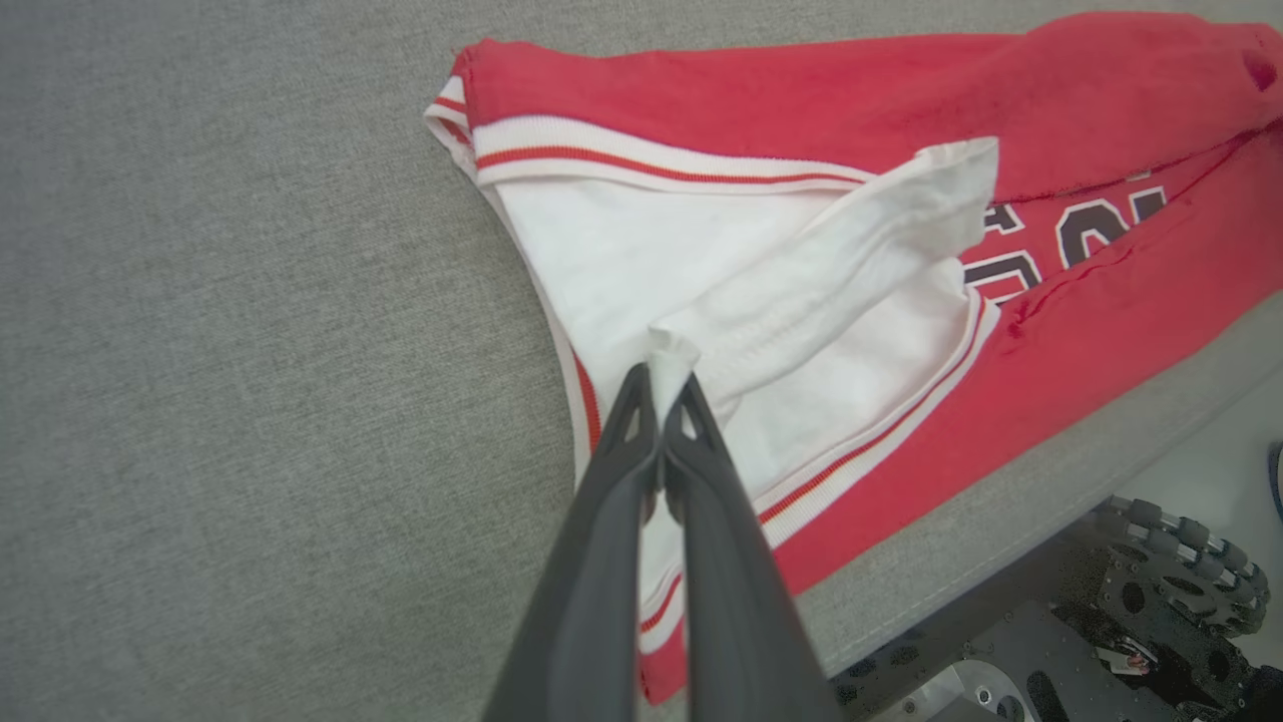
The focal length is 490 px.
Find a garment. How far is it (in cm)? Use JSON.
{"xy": [910, 307], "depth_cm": 16.5}
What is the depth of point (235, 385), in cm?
13.8
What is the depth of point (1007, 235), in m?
0.19
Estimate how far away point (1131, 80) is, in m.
0.21
